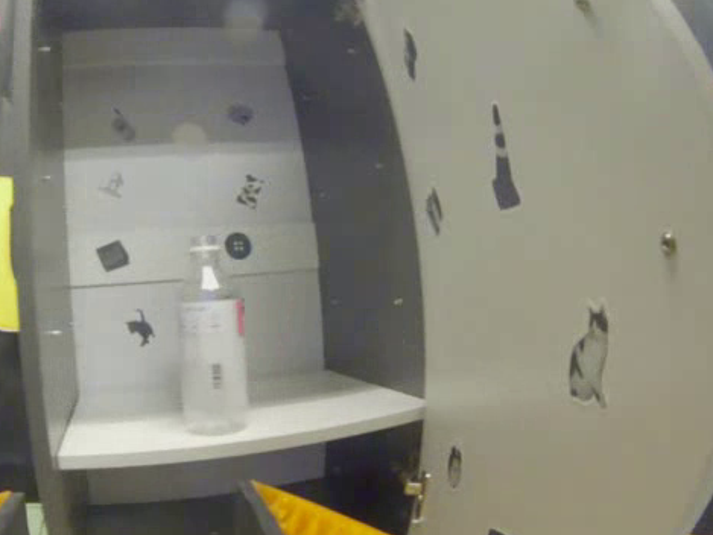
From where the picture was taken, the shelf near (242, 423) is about 441 mm away.
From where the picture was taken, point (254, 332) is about 710 mm away.
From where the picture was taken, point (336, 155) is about 664 mm away.
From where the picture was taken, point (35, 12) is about 348 mm away.
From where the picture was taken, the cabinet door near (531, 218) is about 358 mm away.
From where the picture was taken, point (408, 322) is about 539 mm away.
